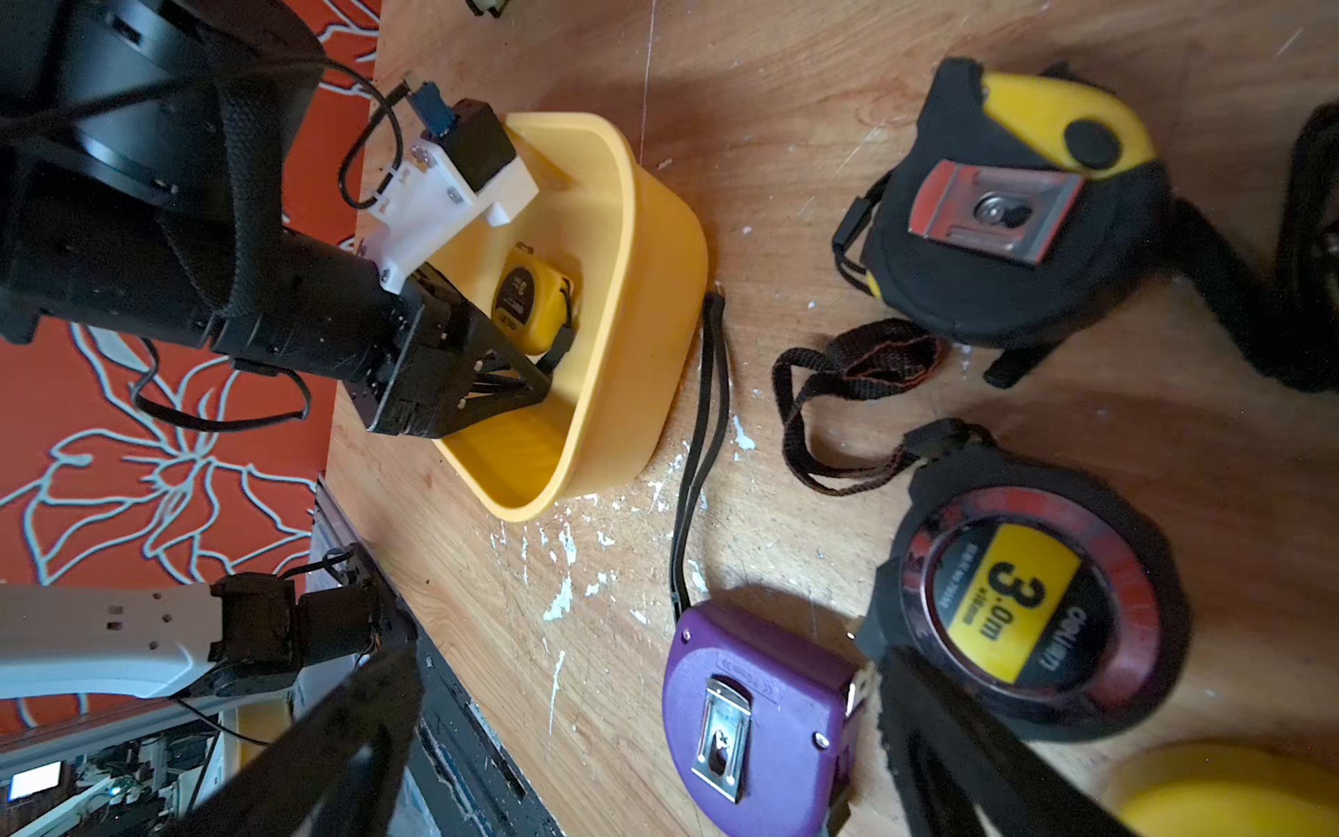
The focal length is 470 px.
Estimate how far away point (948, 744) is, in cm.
7.4
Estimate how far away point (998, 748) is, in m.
0.066
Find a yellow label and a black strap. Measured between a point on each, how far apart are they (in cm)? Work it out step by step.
Yellow label: at (1029, 565), depth ≈ 10.7 cm
Black strap: at (713, 306), depth ≈ 21.3 cm
Difference in the image plane ≈ 9.7 cm
Depth difference = 21.3 - 10.7 = 10.6 cm
Straight-line distance = sqrt(difference in the image plane^2 + depth difference^2) = sqrt(9.7^2 + 10.6^2) = 14.4 cm
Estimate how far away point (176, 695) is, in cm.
35.2
